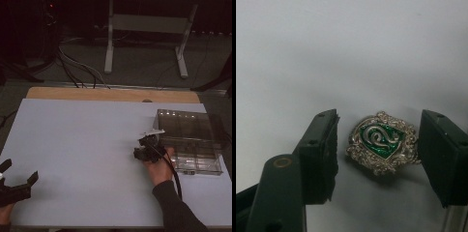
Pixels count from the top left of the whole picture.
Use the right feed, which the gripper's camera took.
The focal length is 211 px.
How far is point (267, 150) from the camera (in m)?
0.119
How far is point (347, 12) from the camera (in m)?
0.154
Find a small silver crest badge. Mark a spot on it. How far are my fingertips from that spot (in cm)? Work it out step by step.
Where the fingertips would meet: at (373, 128), depth ≈ 11.2 cm
Small silver crest badge: at (382, 142), depth ≈ 11.6 cm
Ahead = object depth - fingertip depth = 11.6 - 11.2 = 0.4 cm
Right of the fingertips ≈ 0.5 cm
Down from the fingertips ≈ 0.8 cm
Straight-line distance = sqrt(ahead^2 + right^2 + down^2) = sqrt(0.4^2 + 0.5^2 + 0.8^2) = 1.0 cm
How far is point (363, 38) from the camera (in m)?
0.146
